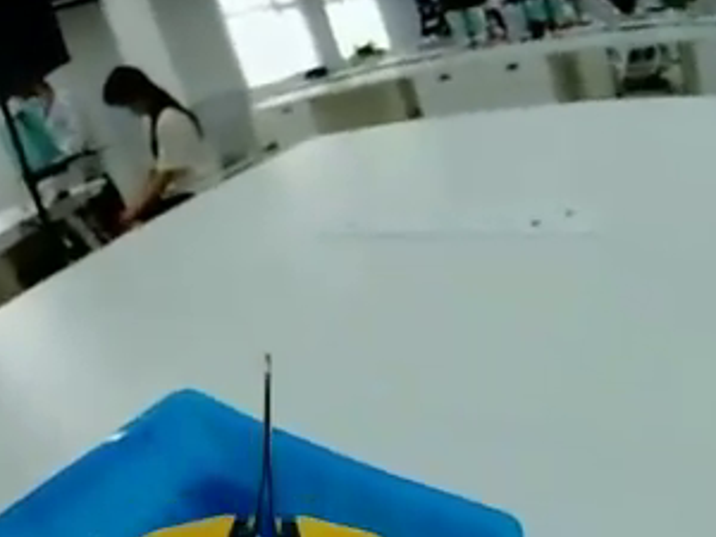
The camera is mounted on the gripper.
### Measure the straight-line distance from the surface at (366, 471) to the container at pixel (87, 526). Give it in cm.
12.8

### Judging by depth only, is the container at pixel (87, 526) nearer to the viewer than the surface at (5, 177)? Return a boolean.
true

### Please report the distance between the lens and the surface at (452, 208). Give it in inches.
19.9

